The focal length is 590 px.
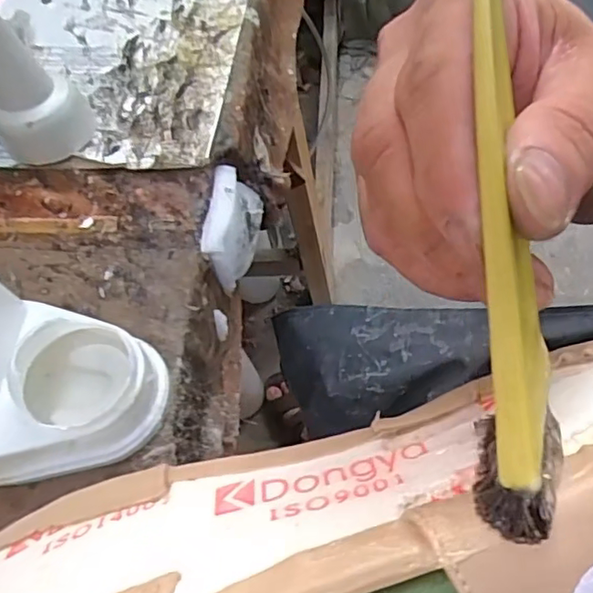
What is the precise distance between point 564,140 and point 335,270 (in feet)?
3.549

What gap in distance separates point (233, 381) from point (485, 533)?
40.3 cm

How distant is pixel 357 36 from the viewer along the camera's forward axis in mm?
1481

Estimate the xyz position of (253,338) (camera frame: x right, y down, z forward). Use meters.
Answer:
(-0.078, 0.082, 1.158)

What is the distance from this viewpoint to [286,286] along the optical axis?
3.923 ft

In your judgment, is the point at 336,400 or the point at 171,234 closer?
the point at 171,234

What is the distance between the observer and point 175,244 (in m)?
0.453

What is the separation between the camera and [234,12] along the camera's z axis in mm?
562

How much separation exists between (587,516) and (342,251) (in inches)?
44.63

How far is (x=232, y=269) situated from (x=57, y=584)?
14.20 inches

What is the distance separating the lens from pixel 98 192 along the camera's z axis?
1.587 ft

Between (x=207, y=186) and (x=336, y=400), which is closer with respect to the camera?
(x=207, y=186)

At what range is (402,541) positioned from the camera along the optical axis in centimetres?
11.4

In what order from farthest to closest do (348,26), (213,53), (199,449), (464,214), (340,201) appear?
(348,26), (340,201), (213,53), (199,449), (464,214)

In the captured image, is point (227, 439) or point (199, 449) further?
point (227, 439)

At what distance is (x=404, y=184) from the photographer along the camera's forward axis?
133mm

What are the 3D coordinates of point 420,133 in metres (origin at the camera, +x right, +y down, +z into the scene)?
(0.027, -0.035, 0.124)

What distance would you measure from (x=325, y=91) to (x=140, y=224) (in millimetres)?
862

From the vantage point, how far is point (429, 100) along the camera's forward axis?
4.79 inches

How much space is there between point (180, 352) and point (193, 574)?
0.292 meters

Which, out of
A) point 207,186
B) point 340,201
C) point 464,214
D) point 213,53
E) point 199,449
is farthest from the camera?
point 340,201

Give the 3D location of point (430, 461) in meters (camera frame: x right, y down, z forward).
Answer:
(0.032, 0.040, 0.137)

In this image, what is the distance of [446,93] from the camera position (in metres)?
0.119
